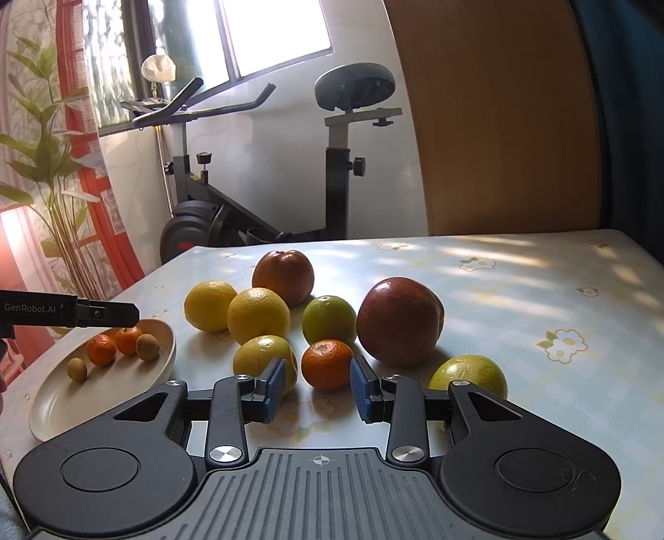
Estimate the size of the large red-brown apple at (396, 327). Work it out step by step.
Actual size: about 6.1 cm
Edge pixels: (381, 362), (417, 281)
Size in pixels = sqrt((417 - 381)^2 + (362 - 281)^2) = 89 px
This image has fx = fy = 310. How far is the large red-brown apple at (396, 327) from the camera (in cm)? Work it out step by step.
Depth = focal length * actual size / size in pixels = 310 * 6.1 / 89 = 21.2 cm
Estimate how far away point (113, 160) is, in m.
1.057
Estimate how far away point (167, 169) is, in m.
1.002
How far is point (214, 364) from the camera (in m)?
0.276
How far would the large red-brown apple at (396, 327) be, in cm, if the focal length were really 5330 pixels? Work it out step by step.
Depth = focal length * actual size / size in pixels = 5330 * 6.1 / 89 = 365.3 cm
